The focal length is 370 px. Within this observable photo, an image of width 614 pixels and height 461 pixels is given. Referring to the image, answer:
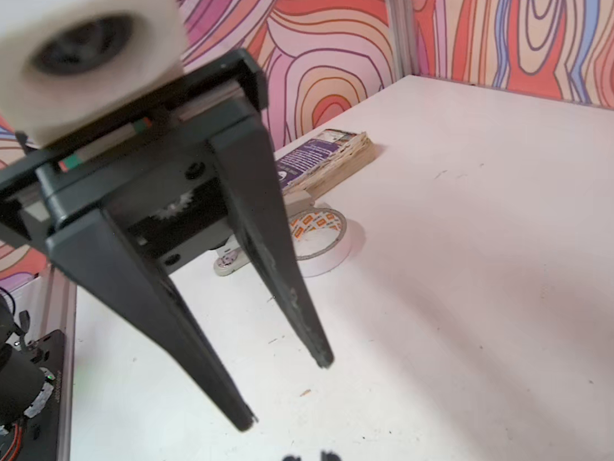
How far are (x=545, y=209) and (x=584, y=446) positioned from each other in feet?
0.759

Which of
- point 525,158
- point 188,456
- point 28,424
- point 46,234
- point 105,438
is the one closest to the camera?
point 46,234

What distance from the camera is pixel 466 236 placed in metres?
0.390

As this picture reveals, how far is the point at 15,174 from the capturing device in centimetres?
11.3

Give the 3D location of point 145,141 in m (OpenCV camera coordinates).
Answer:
(-0.050, -0.025, 0.118)

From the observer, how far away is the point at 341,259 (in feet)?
1.366

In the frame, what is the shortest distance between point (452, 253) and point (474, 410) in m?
0.157

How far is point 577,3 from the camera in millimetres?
506

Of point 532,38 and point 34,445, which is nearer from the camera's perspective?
point 34,445

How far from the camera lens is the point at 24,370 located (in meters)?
0.371

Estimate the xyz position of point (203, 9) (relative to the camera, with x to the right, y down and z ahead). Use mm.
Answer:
(-164, -323, 616)

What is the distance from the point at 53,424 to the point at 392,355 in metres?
0.340

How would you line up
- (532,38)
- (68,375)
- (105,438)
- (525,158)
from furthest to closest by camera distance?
(532,38)
(525,158)
(68,375)
(105,438)

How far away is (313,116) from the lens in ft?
2.517

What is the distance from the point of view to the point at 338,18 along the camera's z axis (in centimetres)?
72.1

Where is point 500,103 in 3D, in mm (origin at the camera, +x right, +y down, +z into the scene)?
(291, -177, 580)

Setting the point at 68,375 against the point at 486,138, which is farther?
the point at 486,138

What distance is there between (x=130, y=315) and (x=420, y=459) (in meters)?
0.225

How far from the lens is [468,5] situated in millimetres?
644

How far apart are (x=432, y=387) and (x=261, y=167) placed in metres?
0.233

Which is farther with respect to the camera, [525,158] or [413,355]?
[525,158]

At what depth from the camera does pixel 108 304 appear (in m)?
0.106

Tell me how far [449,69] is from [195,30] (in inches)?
18.16
